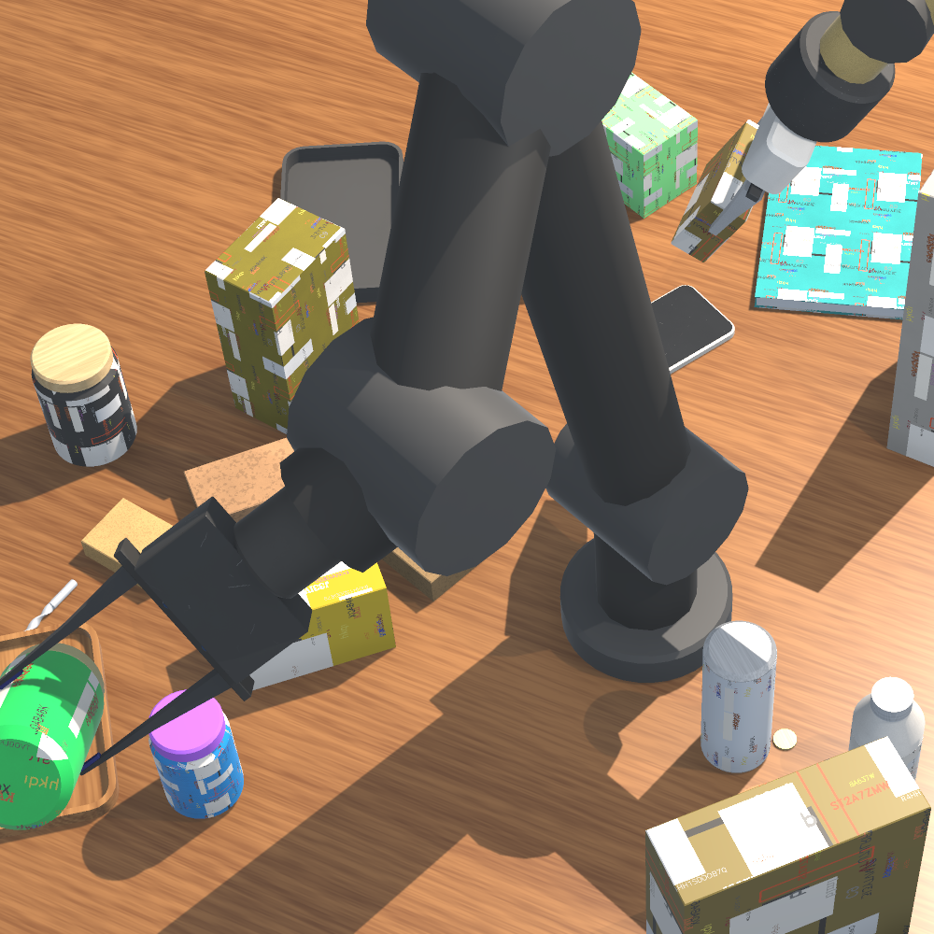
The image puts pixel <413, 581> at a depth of 184cm.
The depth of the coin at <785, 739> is 173cm.
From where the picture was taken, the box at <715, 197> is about 163cm away.
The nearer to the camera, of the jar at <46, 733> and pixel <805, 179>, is the jar at <46, 733>.
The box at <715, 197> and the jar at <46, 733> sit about 65cm from each other.
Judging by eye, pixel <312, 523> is 125cm from the camera.
